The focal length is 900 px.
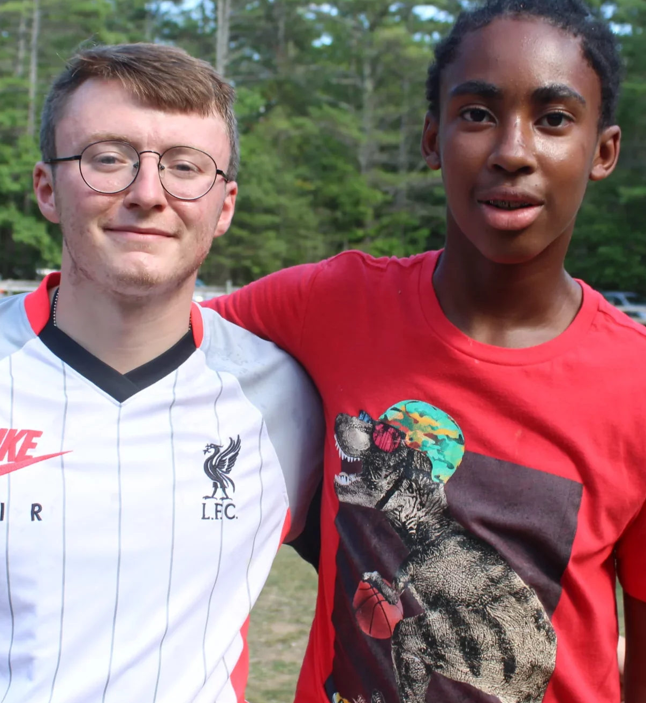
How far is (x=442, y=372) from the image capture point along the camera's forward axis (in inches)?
75.7

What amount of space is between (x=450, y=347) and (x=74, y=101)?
40.9 inches

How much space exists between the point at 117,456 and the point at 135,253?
17.6 inches

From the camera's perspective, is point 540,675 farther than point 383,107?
No

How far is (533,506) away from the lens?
5.99 ft

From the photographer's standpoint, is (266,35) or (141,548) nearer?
(141,548)

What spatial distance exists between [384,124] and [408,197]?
3.33 m

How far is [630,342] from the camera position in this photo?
6.15ft

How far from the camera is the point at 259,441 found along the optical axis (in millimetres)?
2137

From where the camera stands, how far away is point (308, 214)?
32.9 meters

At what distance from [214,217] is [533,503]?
976 millimetres

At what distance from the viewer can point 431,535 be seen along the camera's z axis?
187 centimetres

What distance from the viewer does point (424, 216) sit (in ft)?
111

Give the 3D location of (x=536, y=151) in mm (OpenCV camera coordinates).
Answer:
(422, -397, 1775)

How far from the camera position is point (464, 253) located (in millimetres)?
1967

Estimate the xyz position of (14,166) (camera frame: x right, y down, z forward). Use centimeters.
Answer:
(-1081, -647, 3106)

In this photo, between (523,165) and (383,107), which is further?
(383,107)

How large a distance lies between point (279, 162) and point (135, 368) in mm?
32006

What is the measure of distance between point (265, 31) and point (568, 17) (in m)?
36.9

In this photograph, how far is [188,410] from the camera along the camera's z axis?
6.77ft

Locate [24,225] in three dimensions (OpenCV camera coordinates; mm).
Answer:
(-10358, -4376, 30924)
